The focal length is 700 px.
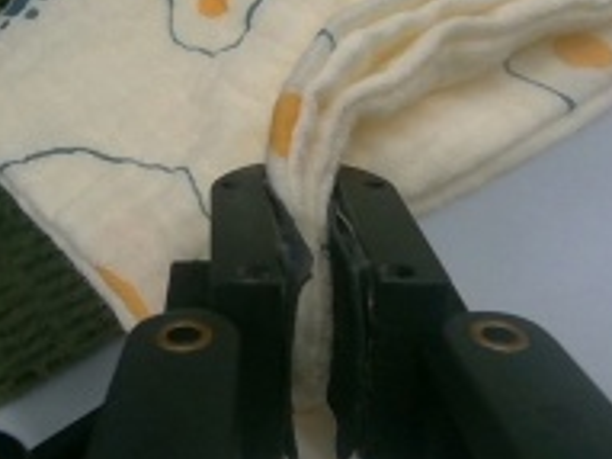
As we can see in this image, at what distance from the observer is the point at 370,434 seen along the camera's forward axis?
8.1 cm

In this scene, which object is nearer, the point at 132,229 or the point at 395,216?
the point at 395,216

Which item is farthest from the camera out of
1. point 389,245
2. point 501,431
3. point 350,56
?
point 350,56

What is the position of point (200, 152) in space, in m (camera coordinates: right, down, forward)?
(-0.021, -0.015, 0.134)

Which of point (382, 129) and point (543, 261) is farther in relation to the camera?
point (543, 261)

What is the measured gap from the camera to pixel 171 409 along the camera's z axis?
61 millimetres

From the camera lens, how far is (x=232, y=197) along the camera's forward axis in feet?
0.323

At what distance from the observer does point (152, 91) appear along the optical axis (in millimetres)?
146

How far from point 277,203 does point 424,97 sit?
4.3cm

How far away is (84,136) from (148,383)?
0.089m

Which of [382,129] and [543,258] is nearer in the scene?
[382,129]

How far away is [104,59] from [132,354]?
0.342 feet

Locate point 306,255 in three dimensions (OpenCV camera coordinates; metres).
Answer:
(0.000, 0.003, 0.094)

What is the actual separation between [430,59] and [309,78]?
23 millimetres

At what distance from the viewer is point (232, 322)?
7.8 centimetres

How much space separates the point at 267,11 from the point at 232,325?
3.70 inches

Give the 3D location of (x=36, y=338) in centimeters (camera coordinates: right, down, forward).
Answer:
(-10.4, 4.2, 26.4)

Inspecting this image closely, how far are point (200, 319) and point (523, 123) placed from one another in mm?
82

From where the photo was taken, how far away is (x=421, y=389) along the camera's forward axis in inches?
3.08

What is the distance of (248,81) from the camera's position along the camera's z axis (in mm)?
140

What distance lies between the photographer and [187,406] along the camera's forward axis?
2.42 inches

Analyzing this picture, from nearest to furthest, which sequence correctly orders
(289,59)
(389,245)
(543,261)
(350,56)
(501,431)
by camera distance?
1. (501,431)
2. (389,245)
3. (350,56)
4. (289,59)
5. (543,261)

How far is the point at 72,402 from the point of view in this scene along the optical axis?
27.8 centimetres
